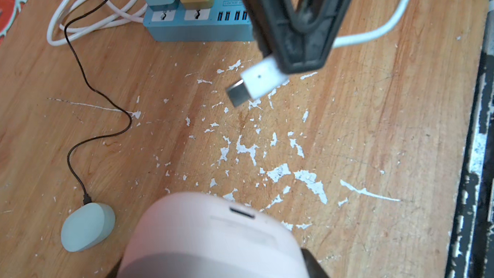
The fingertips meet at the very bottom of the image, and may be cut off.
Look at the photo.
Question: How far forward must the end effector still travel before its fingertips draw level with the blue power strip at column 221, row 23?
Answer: 0.257 metres.

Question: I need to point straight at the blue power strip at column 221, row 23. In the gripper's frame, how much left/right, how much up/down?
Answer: Right by 0.006 metres / up by 0.053 metres.

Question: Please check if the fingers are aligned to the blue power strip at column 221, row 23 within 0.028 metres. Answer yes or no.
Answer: No.

